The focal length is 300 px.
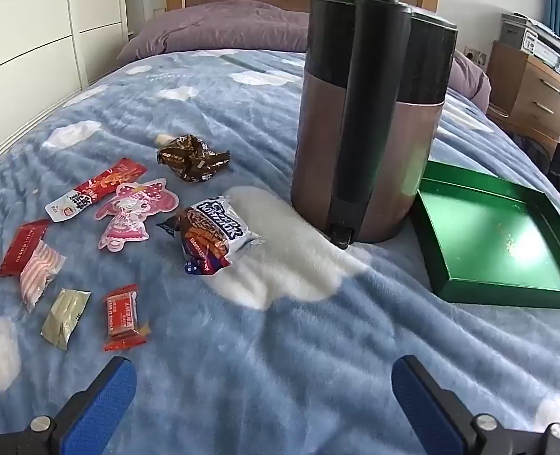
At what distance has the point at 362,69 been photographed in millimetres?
150

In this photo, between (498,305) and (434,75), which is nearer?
(434,75)

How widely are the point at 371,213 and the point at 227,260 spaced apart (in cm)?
14.3

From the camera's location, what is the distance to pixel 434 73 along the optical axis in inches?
7.63

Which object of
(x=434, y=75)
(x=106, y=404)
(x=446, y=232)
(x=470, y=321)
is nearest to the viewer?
(x=106, y=404)

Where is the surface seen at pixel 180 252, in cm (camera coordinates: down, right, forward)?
(2.2, -9.4, 27.4)

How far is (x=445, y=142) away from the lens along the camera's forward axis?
0.511 meters

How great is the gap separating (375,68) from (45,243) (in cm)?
36.4

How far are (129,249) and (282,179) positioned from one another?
0.198 metres

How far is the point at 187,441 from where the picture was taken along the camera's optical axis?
0.511 ft

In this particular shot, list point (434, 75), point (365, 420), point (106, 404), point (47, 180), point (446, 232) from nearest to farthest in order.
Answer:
1. point (106, 404)
2. point (365, 420)
3. point (434, 75)
4. point (446, 232)
5. point (47, 180)

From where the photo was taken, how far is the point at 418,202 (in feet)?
1.061

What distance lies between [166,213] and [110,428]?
26.3 cm

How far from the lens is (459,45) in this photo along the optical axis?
54.99 inches

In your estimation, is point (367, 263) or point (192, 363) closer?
point (192, 363)

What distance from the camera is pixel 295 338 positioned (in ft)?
0.711

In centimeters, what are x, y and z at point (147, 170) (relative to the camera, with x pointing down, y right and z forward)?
(-8.0, -17.4, 37.0)

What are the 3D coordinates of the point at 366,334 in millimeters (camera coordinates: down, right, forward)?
(82, 69, 219)

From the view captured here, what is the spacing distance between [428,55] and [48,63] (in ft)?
4.724

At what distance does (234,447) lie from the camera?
155 millimetres

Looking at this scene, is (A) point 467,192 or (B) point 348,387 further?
(A) point 467,192

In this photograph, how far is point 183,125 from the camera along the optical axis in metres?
0.468

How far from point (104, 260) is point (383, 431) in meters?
0.287
